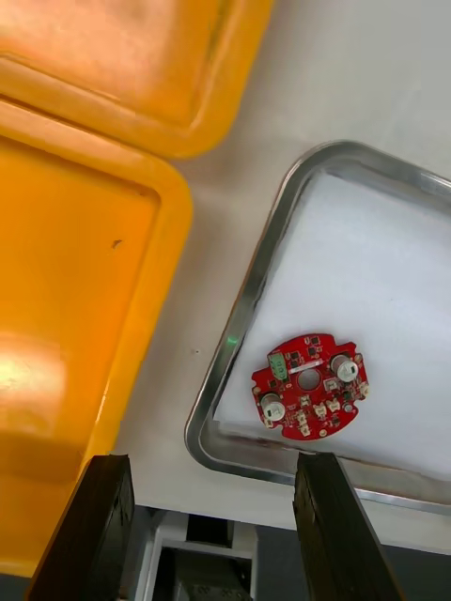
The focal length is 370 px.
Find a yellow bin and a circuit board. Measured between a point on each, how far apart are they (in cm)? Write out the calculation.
Yellow bin: pixel (89, 240), depth ≈ 24.9 cm
Circuit board: pixel (309, 387), depth ≈ 29.8 cm
Gap in the image plane ≈ 19.6 cm
Depth gap = 29.8 − 24.9 = 4.9 cm
Straight-line distance = √(gap in the image plane² + depth gap²) = √(19.6² + 4.9²) = 20.2 cm
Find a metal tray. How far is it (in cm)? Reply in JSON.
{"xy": [207, 441], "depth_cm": 29.4}
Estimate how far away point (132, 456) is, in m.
0.318
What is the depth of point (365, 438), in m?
0.331
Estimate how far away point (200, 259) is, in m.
0.264
